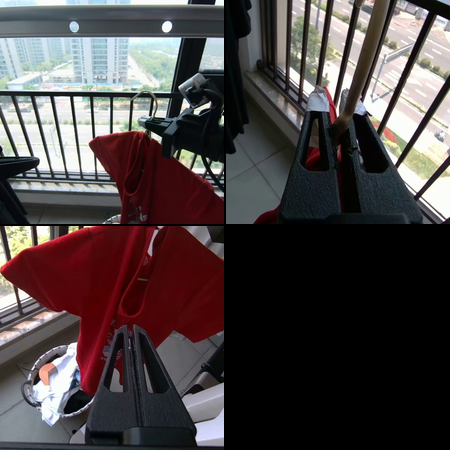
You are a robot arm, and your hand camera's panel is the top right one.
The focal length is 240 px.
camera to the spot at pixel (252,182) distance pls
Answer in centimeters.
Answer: approximately 121.3 centimeters
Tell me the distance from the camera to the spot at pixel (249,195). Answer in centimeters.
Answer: approximately 116.8 centimeters
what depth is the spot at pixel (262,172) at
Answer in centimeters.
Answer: approximately 125.3 centimeters
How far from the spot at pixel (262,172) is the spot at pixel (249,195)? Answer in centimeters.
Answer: approximately 12.9 centimeters
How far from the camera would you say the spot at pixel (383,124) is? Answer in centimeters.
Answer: approximately 108.9 centimeters
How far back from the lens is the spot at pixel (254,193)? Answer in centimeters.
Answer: approximately 117.8 centimeters
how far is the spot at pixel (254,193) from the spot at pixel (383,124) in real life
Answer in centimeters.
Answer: approximately 70.3 centimeters
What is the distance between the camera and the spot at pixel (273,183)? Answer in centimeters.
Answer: approximately 122.6 centimeters
